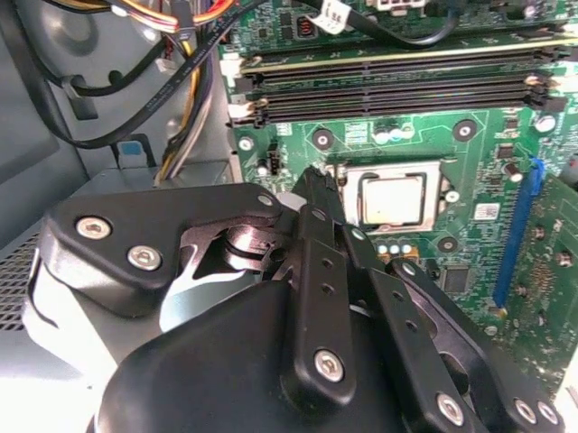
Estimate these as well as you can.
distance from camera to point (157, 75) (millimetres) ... 202
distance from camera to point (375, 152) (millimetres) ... 201
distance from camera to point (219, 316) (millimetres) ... 72
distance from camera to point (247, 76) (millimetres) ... 169
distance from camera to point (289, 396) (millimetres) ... 62
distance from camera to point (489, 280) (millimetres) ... 239
